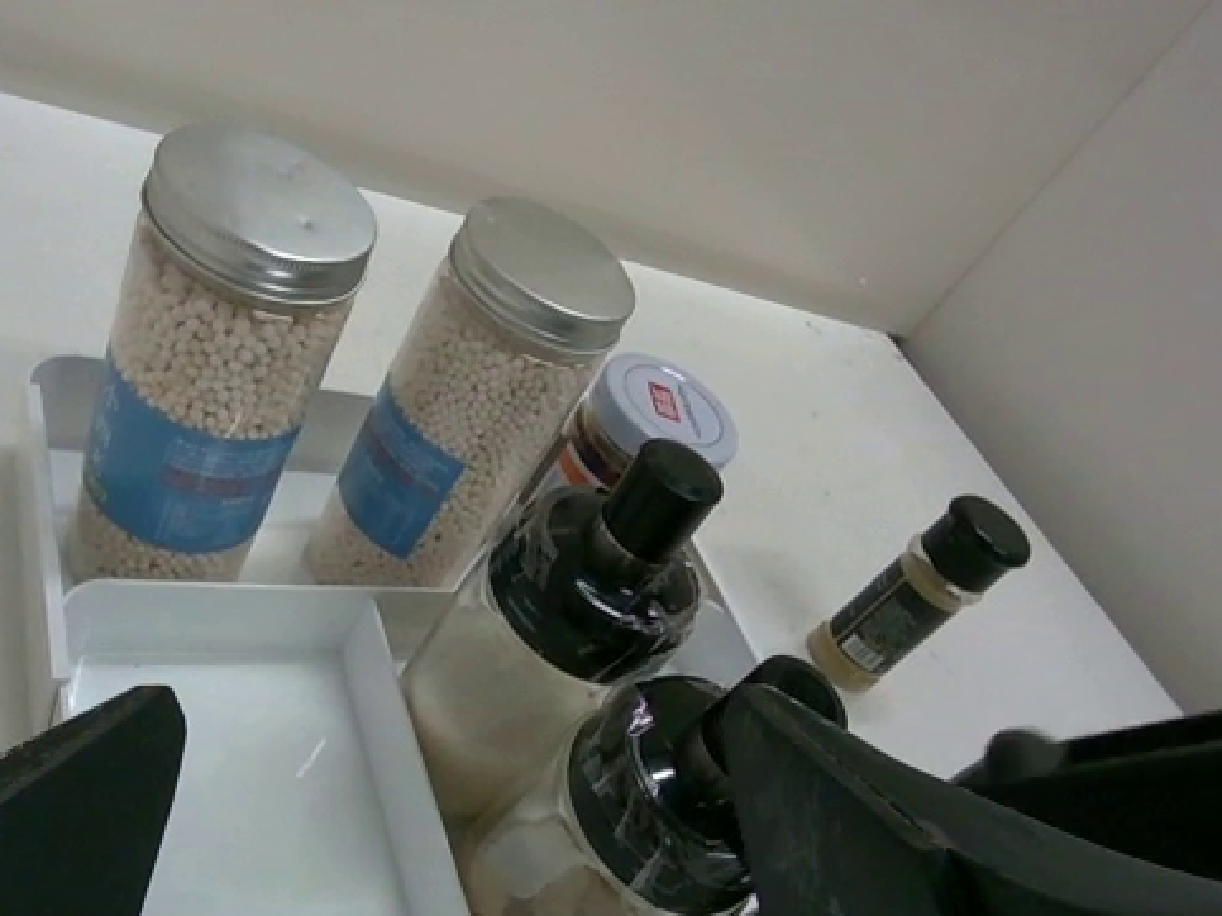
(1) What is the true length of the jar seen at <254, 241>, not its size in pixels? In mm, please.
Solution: I'd say 133 mm.
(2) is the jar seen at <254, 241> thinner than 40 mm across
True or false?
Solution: False
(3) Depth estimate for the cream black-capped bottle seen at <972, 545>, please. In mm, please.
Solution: Approximately 421 mm.
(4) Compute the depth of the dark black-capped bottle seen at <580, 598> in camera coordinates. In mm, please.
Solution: Somewhere near 264 mm.
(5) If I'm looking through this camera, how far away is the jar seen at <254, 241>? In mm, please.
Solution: About 233 mm.
